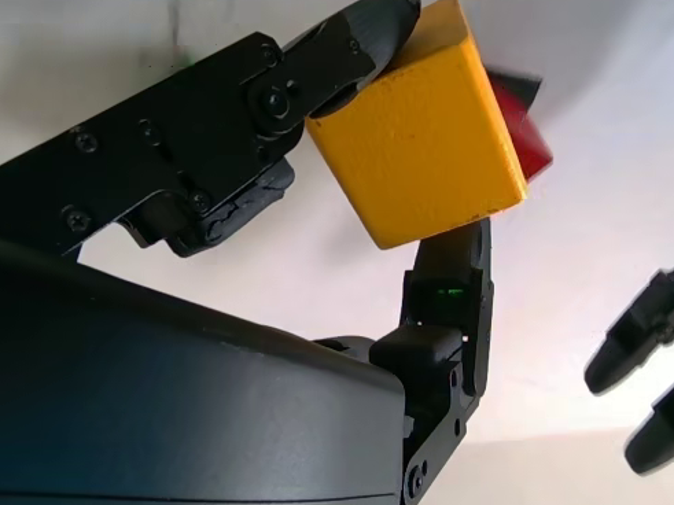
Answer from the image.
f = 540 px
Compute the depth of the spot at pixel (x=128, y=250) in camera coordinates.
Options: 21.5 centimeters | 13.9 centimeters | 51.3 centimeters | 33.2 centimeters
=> 33.2 centimeters
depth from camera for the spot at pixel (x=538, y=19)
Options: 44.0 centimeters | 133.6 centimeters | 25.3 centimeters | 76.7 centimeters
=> 25.3 centimeters
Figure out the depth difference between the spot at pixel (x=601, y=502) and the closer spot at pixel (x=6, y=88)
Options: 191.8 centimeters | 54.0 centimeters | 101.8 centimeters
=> 54.0 centimeters
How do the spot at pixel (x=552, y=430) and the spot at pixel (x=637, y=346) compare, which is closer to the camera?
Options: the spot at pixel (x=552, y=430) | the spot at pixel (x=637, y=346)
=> the spot at pixel (x=637, y=346)
